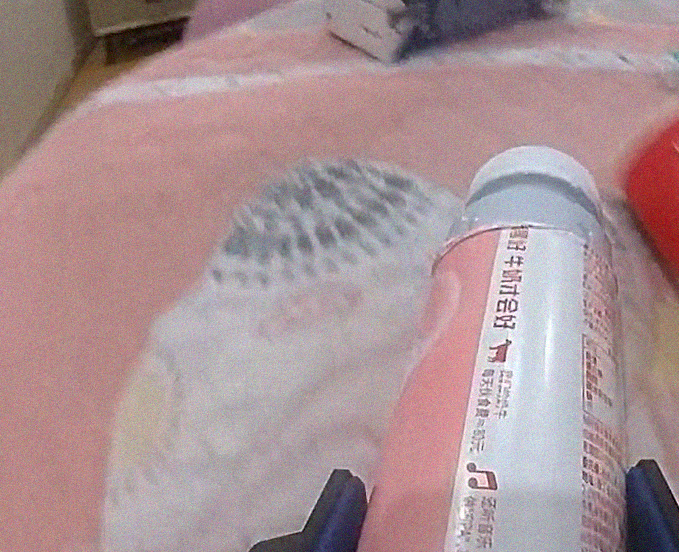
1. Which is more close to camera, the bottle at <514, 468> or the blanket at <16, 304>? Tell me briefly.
The bottle is the nearer one.
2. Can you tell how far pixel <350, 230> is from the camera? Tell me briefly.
I'd say 20.5 centimeters.
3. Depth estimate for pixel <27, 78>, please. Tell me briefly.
I'd say 151.8 centimeters.
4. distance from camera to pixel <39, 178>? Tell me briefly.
Pixel <39, 178> sits about 23.9 centimeters away.
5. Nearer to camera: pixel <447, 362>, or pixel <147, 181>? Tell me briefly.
Pixel <447, 362> sits closer.
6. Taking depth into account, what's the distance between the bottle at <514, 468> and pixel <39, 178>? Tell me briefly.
Looks like 22.3 centimeters.
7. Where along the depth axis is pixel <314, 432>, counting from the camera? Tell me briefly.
I'd estimate 16.0 centimeters.
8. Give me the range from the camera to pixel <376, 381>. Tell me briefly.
Looks like 16.8 centimeters.
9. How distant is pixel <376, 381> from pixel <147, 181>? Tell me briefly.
About 12.1 centimeters apart.
